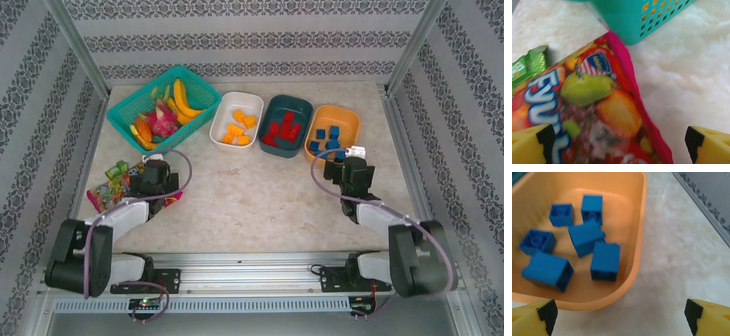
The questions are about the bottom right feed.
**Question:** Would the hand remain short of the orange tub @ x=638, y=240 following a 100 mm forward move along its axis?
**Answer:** No.

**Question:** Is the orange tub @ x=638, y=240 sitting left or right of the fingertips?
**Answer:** right

